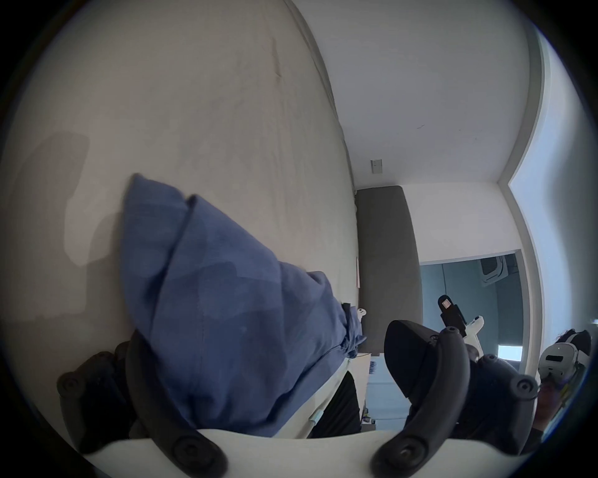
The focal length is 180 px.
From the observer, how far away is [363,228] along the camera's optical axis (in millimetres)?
1496

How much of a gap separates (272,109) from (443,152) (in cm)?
170.7

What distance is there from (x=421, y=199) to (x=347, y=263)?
133.4cm

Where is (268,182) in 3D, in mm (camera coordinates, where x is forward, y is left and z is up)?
(181, 33, 61)

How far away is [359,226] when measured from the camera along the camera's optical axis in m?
1.524

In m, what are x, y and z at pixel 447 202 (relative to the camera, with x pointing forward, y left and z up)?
(1.319, -1.458, 0.366)

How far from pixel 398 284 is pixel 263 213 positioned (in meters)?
1.323

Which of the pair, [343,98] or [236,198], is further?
[343,98]

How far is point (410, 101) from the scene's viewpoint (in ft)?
2.700

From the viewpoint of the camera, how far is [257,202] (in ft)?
0.525

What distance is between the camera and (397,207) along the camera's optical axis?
145.6 cm

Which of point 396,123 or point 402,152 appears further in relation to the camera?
point 402,152

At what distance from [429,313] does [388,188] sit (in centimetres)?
529.1

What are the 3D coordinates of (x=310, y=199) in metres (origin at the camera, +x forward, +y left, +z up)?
(0.314, -0.020, 0.073)

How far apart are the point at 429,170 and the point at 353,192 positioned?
837 mm

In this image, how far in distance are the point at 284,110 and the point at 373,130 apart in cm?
125.6

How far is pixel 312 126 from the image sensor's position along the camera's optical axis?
0.374 m

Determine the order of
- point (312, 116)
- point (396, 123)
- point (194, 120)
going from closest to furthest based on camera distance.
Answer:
point (194, 120), point (312, 116), point (396, 123)

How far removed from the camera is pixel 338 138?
83.1cm

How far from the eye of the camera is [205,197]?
0.339 ft

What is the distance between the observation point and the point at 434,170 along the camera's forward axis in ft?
4.314

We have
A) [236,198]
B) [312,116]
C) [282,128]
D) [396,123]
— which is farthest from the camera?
[396,123]
